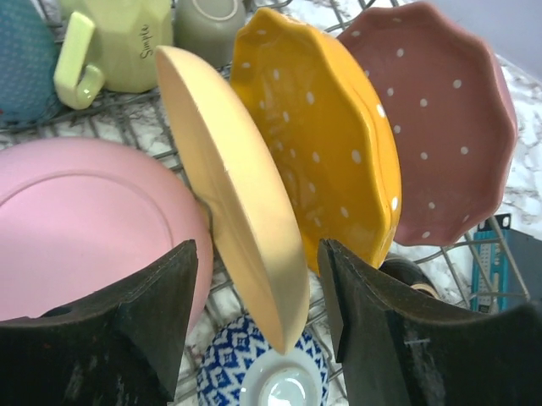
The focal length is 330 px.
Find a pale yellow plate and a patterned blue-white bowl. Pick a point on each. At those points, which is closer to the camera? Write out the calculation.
Pale yellow plate: at (232, 173), depth ≈ 12.4 cm
Patterned blue-white bowl: at (243, 372), depth ≈ 24.9 cm
Depths: 12.4 < 24.9
Answer: pale yellow plate
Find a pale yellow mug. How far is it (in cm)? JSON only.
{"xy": [113, 35], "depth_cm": 22.8}
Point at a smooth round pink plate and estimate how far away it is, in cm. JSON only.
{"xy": [93, 211], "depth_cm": 23.5}
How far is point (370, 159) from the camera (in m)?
0.154
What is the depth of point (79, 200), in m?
0.233
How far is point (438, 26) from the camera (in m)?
0.211
